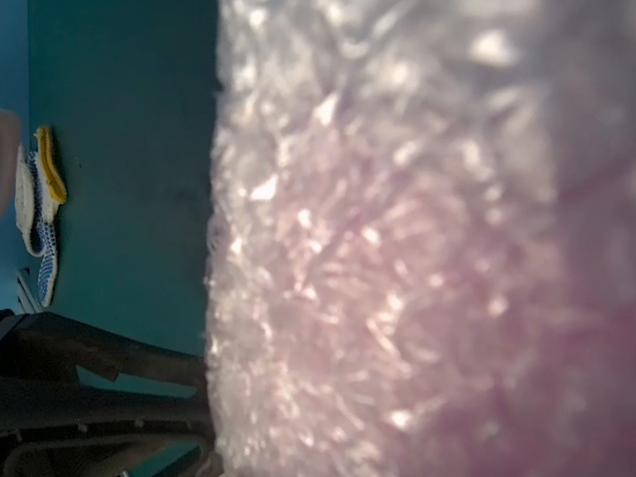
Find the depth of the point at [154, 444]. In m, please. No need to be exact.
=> The depth is 0.12 meters.
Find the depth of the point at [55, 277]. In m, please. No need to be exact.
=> The depth is 0.40 meters.
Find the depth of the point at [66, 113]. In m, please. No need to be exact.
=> The depth is 0.35 meters.
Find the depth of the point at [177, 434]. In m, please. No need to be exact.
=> The depth is 0.12 meters.
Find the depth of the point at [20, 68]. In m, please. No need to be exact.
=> The depth is 0.43 meters.
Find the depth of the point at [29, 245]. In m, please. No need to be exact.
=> The depth is 0.45 meters.
